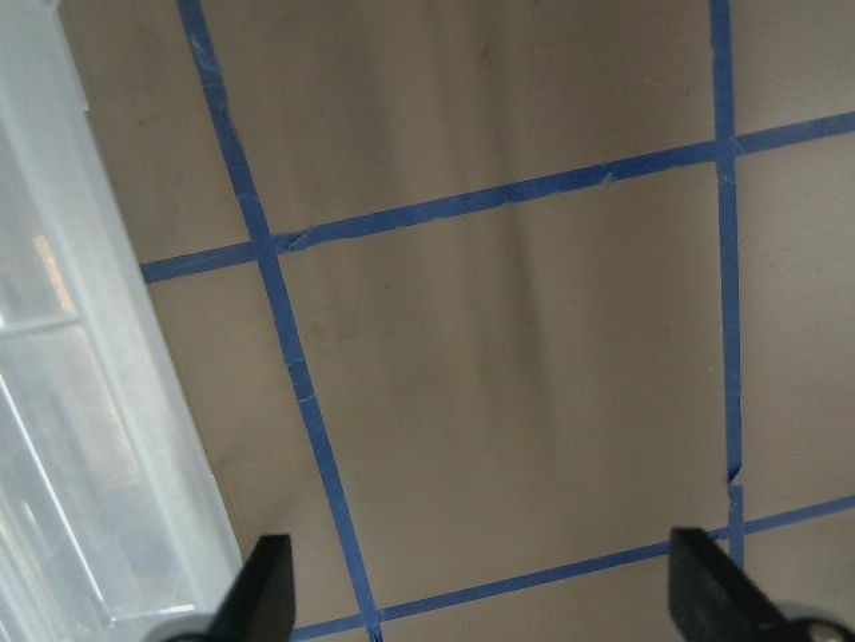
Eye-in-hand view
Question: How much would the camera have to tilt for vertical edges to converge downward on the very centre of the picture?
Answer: 20 deg

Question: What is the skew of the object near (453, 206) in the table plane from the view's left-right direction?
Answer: 11 deg

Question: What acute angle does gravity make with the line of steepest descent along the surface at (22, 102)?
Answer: 90 deg

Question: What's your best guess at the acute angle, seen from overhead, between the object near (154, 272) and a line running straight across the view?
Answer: 11 deg

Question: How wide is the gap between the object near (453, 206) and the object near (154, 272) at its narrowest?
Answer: 11 mm

